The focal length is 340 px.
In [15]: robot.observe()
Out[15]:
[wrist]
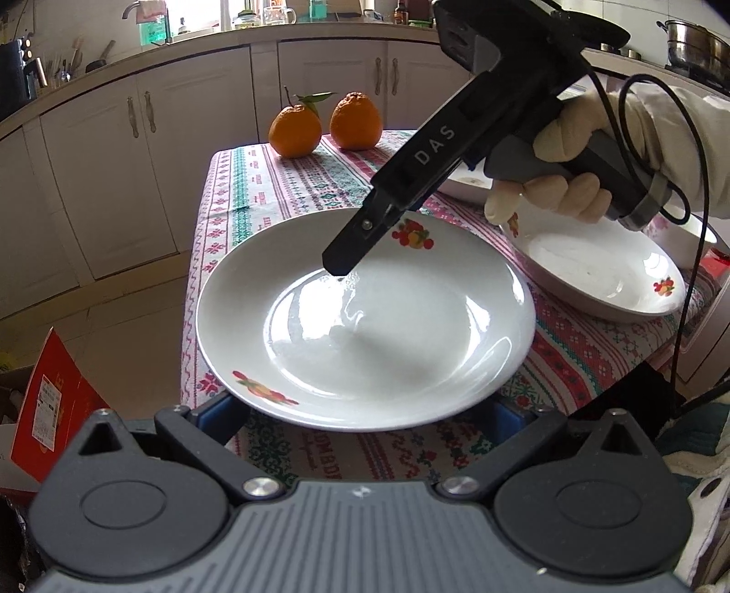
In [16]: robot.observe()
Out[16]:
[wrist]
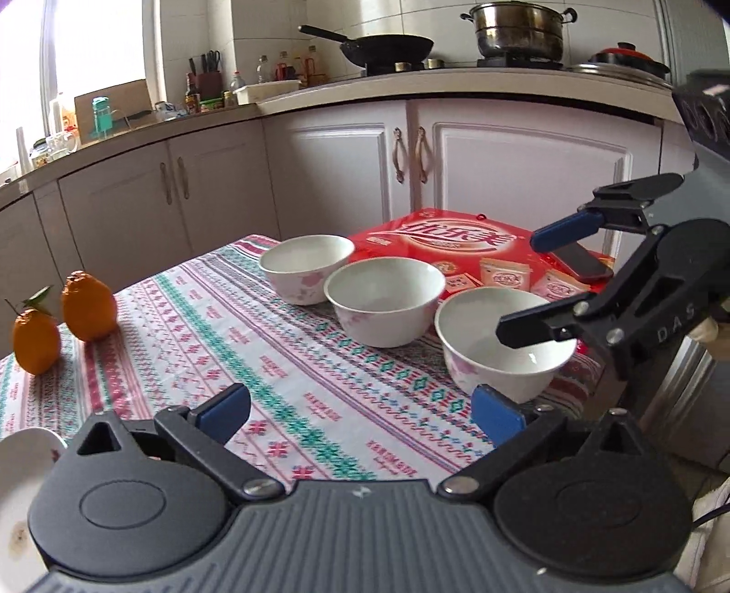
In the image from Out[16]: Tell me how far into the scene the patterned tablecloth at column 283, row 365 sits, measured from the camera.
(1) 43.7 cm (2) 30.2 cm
(2) 30.2 cm
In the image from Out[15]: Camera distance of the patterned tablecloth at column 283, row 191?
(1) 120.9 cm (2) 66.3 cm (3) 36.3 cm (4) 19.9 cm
(3) 36.3 cm
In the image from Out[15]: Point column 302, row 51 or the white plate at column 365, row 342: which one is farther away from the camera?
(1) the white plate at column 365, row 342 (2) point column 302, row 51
(2) point column 302, row 51
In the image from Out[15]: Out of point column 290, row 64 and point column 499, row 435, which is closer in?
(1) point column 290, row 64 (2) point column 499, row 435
(2) point column 499, row 435
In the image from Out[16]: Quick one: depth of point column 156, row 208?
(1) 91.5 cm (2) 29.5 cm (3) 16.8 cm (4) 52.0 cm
(1) 91.5 cm
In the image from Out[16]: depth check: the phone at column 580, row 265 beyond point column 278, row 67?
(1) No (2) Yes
(1) No
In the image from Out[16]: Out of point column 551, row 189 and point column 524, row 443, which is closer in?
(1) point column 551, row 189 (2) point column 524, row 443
(2) point column 524, row 443
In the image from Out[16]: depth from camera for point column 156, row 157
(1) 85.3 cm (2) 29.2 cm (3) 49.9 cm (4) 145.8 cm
(1) 85.3 cm
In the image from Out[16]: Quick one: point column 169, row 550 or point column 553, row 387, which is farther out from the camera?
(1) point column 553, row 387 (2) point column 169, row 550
(1) point column 553, row 387
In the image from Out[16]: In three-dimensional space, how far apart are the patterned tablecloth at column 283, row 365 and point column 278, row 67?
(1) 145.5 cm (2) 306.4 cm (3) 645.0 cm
(1) 145.5 cm
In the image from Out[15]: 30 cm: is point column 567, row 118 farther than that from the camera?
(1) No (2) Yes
(1) No
